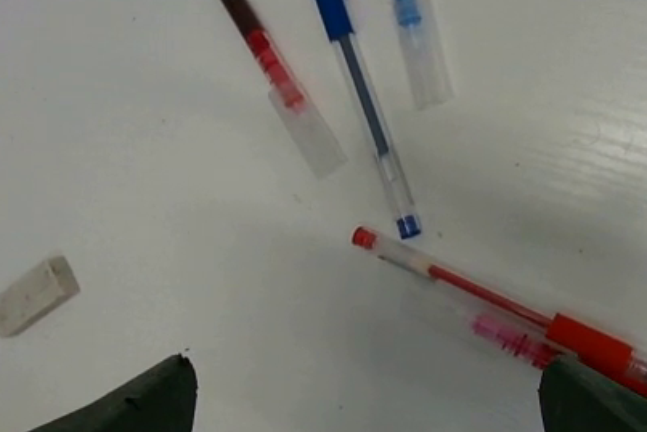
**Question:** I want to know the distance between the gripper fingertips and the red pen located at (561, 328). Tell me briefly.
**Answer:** Right now, the red pen located at (561, 328) is 0.104 metres from the gripper tips.

